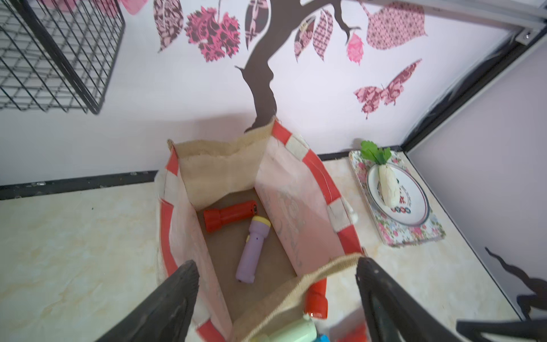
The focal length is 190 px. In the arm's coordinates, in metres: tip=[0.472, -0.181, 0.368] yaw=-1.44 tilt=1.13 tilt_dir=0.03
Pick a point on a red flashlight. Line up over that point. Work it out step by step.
Red flashlight: at (217, 217)
Going straight down, the gripper lands at: (239, 307)
Gap right in the picture ≈ -0.064 m
Gap up in the picture ≈ 0.145 m
Picture right, in the arm's axes = (cos(yaw), sin(yaw)) = (cos(-1.44), sin(-1.44)) = (0.130, -0.991)
Picture up, in the arm's axes = (-sin(yaw), cos(yaw)) = (0.991, 0.130)
Move = gap right × picture right + gap up × picture up = -0.064 × (0.130, -0.991) + 0.145 × (0.991, 0.130) = (0.135, 0.082) m
Goal = tip + move = (0.472, -0.181) + (0.135, 0.082) = (0.607, -0.099) m
Length of the move = √(0.135² + 0.082²) = 0.158 m
Lined up already (within 0.02 m)? 0.158 ≥ 0.02, so no
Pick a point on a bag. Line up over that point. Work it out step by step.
Bag: at (270, 162)
Going straight down, the gripper lands at: (239, 307)
Gap right in the picture ≈ 0.034 m
Gap up in the picture ≈ 0.226 m
Picture right, in the arm's axes = (cos(yaw), sin(yaw)) = (cos(-1.44), sin(-1.44)) = (0.130, -0.991)
Picture up, in the arm's axes = (-sin(yaw), cos(yaw)) = (0.991, 0.130)
Move = gap right × picture right + gap up × picture up = 0.034 × (0.130, -0.991) + 0.226 × (0.991, 0.130) = (0.228, -0.004) m
Goal = tip + move = (0.472, -0.181) + (0.228, -0.004) = (0.700, -0.185) m
Length of the move = √(0.228² + (-0.004)²) = 0.228 m
Lined up already (within 0.02 m)? 0.228 ≥ 0.02, so no
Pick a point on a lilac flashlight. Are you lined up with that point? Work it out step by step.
Lilac flashlight: at (259, 229)
Going straight down, the gripper lands at: (239, 307)
Gap right in the picture ≈ 0.028 m
Gap up in the picture ≈ 0.128 m
Picture right, in the arm's axes = (cos(yaw), sin(yaw)) = (cos(-1.44), sin(-1.44)) = (0.130, -0.991)
Picture up, in the arm's axes = (-sin(yaw), cos(yaw)) = (0.991, 0.130)
Move = gap right × picture right + gap up × picture up = 0.028 × (0.130, -0.991) + 0.128 × (0.991, 0.130) = (0.130, -0.011) m
Goal = tip + move = (0.472, -0.181) + (0.130, -0.011) = (0.602, -0.192) m
Length of the move = √(0.130² + (-0.011)²) = 0.130 m
Lined up (within 0.02 m)? 0.130 ≥ 0.02, so no
